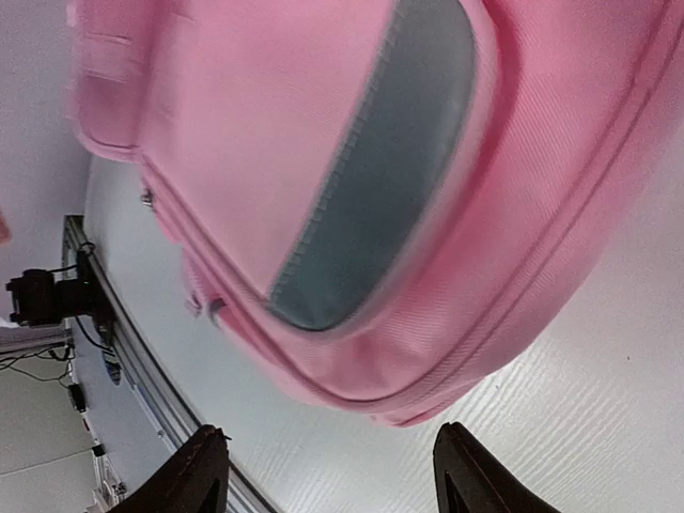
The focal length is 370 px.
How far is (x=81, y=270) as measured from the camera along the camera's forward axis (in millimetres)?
556

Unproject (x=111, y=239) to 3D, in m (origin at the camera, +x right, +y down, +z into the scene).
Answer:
(-0.345, -0.027, 0.501)

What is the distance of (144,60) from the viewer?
155mm

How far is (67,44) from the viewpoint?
1.400ft

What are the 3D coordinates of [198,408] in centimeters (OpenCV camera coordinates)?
(-15.2, 17.0, 37.0)

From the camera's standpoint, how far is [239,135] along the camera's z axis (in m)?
0.115

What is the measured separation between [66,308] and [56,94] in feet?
1.190

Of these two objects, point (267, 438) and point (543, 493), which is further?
point (267, 438)

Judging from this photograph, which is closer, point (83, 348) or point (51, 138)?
point (51, 138)

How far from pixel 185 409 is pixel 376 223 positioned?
398mm

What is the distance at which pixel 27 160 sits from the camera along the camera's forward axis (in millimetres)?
479

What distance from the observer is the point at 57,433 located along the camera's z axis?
1.251m

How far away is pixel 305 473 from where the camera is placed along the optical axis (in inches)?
10.82

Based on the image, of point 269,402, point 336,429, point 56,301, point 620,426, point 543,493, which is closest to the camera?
point 620,426

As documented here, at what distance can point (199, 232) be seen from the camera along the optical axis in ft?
0.472

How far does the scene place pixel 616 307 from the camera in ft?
0.455

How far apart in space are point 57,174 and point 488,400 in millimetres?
735

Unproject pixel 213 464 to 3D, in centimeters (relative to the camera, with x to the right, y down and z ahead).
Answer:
(-3.0, 5.1, 7.7)

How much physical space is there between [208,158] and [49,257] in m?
0.728

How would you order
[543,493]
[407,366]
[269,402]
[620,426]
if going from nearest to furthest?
[407,366] → [620,426] → [543,493] → [269,402]

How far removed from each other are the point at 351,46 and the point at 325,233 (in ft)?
0.167

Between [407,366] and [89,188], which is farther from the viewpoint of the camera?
[89,188]
